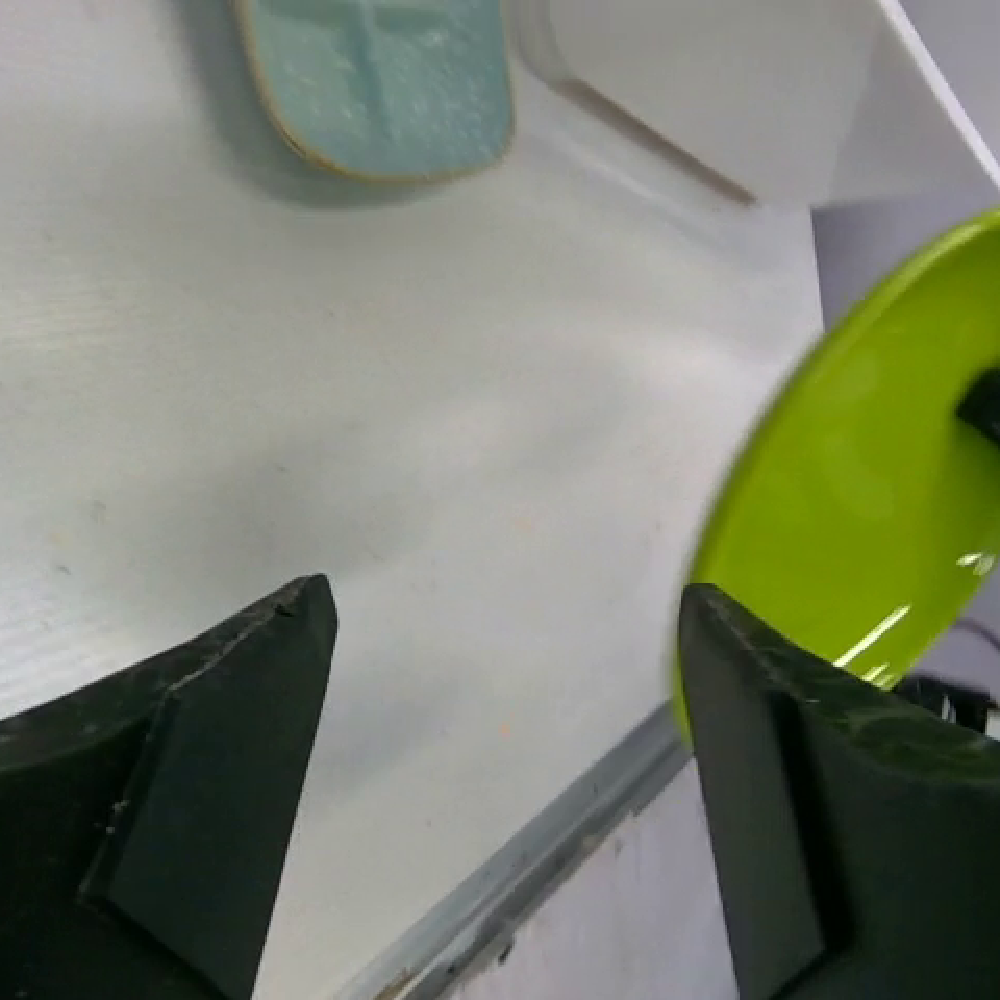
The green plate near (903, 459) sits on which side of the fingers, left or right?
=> right
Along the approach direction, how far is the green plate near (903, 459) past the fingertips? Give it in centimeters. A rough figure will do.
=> 6
